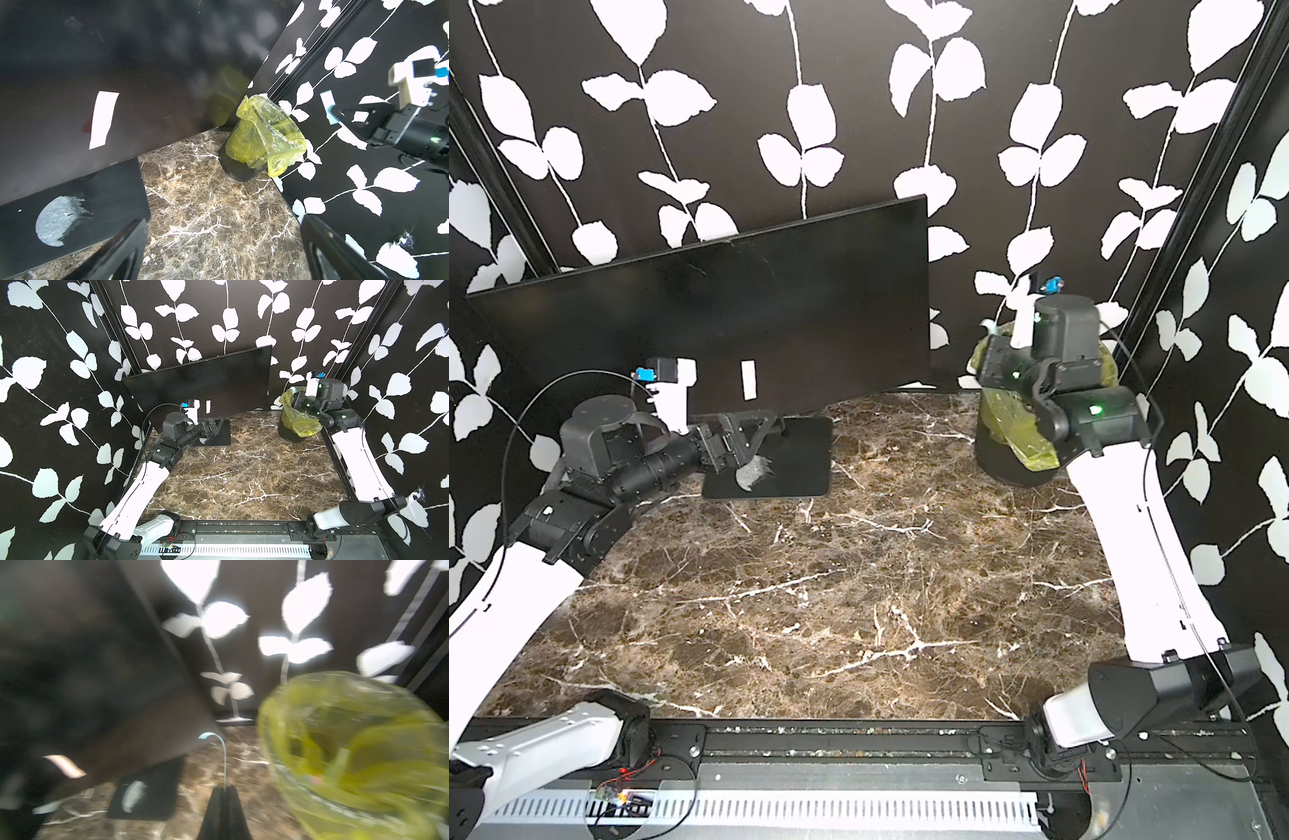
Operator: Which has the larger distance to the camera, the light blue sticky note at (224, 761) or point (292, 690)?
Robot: The light blue sticky note at (224, 761) is further.
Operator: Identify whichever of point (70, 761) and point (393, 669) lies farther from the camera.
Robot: Point (393, 669) is the farther one.
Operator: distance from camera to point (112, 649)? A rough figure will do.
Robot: Somewhere near 0.17 metres.
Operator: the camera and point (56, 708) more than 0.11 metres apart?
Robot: yes
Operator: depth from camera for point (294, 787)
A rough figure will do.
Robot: The depth is 0.22 metres.
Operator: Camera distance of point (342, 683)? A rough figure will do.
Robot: Roughly 0.30 metres from the viewpoint.
